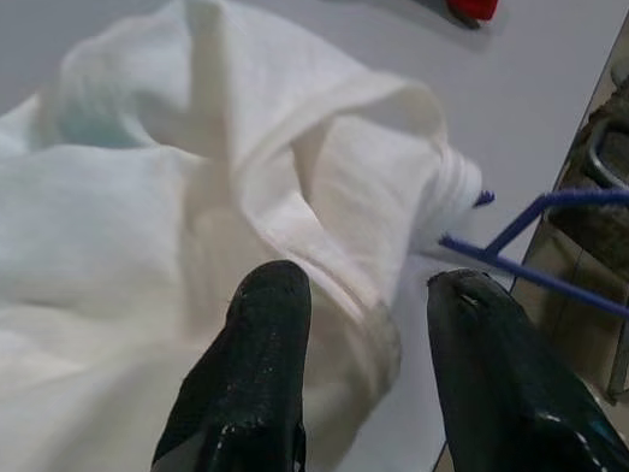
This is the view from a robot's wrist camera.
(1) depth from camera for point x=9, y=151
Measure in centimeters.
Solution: 20.1cm
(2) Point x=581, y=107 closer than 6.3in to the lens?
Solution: no
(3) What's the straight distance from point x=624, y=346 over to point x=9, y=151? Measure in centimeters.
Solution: 120.0cm
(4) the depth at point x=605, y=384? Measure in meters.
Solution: 1.030m
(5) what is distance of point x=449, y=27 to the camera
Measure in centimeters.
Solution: 39.1cm
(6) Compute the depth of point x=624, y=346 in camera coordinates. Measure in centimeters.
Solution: 104.4cm
